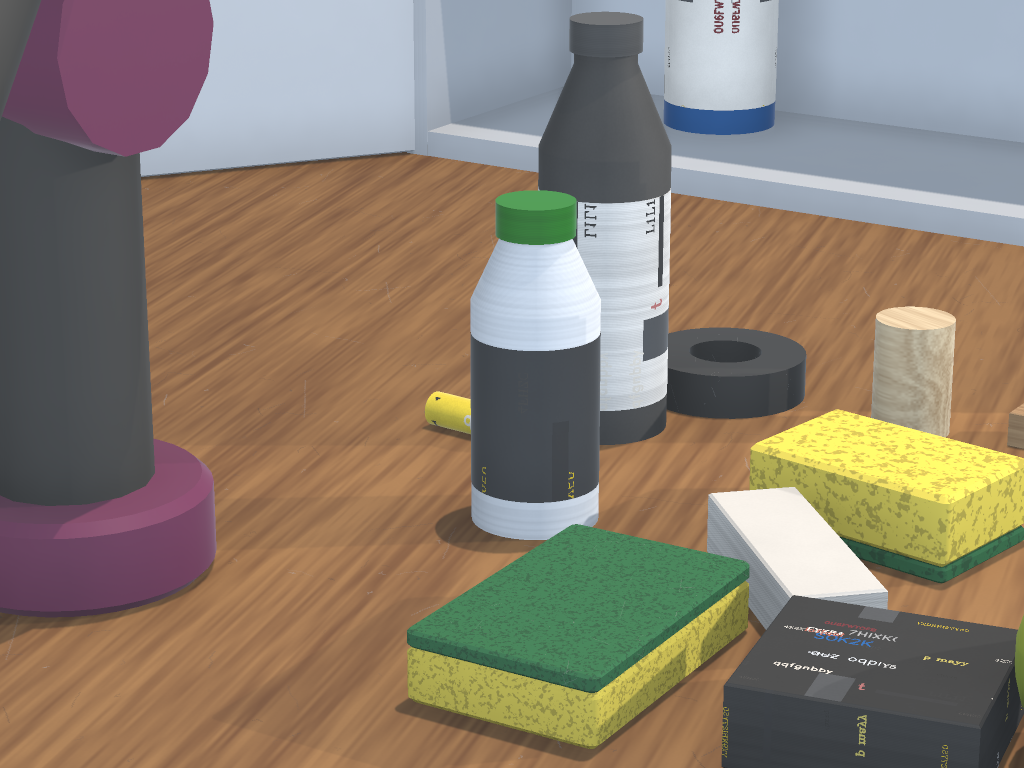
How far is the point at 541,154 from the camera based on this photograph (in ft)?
3.405

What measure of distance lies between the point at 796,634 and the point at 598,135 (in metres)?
0.285

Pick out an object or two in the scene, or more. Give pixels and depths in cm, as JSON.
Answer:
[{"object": "bottle", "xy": [535, 374], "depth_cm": 93.6}]

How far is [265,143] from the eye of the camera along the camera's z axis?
151.1cm

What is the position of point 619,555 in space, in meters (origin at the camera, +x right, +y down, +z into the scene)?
(0.037, 0.059, 0.876)

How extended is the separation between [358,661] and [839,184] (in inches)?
25.29

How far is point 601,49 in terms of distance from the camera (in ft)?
3.337

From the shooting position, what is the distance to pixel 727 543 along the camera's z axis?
3.008 feet

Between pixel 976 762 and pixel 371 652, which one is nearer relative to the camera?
pixel 976 762

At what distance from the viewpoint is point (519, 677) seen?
2.620 ft

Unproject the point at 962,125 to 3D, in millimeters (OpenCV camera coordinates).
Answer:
(271, -156, 1532)

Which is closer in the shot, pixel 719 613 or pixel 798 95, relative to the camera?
pixel 719 613

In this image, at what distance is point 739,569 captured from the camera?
0.864 m

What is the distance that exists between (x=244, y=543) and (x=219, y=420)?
0.142 meters

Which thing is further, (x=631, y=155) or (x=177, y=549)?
(x=631, y=155)

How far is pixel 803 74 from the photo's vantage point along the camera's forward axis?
5.188 ft

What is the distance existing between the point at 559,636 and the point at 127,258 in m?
0.207

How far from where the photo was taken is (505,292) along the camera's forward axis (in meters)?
0.934
